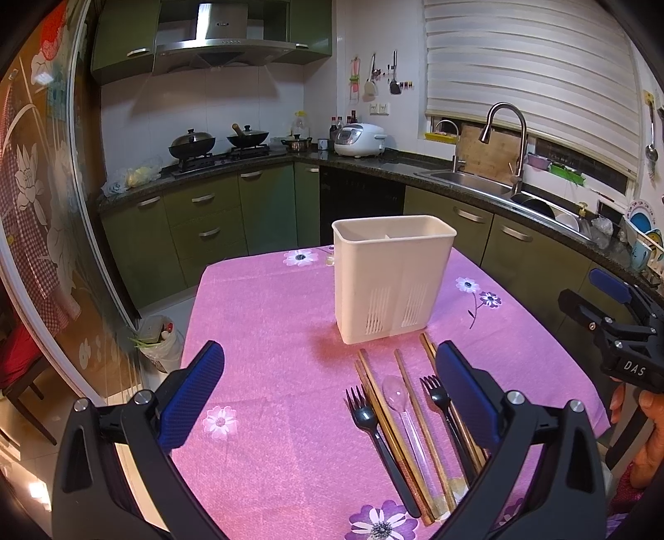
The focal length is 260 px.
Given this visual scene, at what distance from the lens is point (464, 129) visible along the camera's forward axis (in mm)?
1162

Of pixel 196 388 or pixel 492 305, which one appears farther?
pixel 492 305

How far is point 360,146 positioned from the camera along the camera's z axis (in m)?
1.35

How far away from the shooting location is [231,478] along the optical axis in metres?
0.18

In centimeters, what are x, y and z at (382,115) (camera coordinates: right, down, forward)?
(37.8, -111.7, 154.3)

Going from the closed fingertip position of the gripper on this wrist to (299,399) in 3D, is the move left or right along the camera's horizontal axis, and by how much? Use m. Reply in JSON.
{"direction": "left", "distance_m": 0.034}

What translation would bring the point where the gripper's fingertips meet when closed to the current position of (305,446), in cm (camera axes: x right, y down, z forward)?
(-2.4, 14.5, 8.9)

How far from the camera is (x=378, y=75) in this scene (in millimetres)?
1401

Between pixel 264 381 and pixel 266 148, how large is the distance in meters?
1.75

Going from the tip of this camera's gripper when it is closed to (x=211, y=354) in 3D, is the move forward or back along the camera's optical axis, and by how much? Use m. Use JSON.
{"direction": "back", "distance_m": 0.035}

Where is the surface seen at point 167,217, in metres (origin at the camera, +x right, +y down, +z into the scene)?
(-0.923, -0.317, 1.227)

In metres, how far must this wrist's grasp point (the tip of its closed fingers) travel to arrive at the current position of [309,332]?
0.24

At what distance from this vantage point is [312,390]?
0.925ft

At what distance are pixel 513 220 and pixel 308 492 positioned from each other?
0.91 meters

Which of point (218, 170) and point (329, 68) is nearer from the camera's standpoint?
point (218, 170)

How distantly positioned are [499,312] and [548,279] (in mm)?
513

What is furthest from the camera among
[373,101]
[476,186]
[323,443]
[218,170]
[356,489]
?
[373,101]

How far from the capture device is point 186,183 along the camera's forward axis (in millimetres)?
1224

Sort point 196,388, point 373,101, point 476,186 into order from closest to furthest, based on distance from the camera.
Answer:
1. point 196,388
2. point 476,186
3. point 373,101

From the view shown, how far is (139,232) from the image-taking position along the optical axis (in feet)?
3.73

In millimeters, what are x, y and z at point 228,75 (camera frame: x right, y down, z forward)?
(-794, -1544, 1441)

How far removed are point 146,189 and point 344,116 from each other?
152.9cm

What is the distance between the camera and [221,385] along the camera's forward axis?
0.919ft

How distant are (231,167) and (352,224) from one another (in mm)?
1336

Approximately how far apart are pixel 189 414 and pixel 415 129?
176.8cm

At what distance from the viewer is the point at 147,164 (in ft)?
4.34

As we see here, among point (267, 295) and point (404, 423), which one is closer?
point (404, 423)
